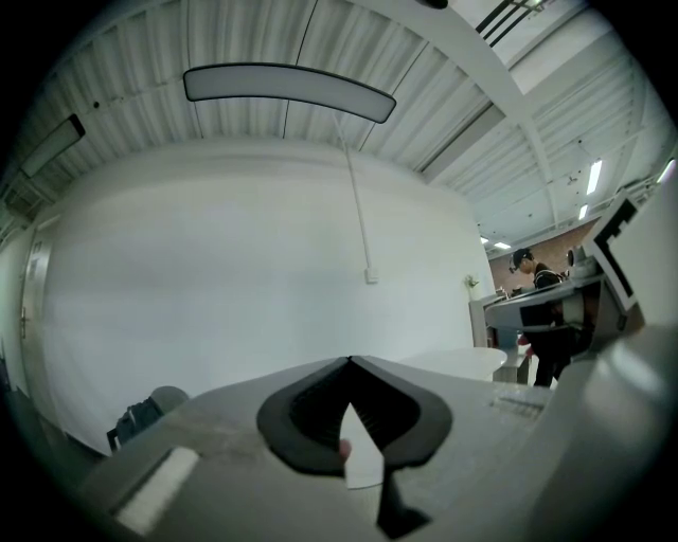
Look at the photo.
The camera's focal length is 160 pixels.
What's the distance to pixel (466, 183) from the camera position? Around 169.0 centimetres.
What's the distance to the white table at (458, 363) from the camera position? Around 68.2 centimetres.
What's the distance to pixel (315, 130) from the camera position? Around 104.5 centimetres.
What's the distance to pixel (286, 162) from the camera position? Around 96.6 centimetres.
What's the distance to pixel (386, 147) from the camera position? Around 126.5 centimetres.
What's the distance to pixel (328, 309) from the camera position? Around 82.6 centimetres.
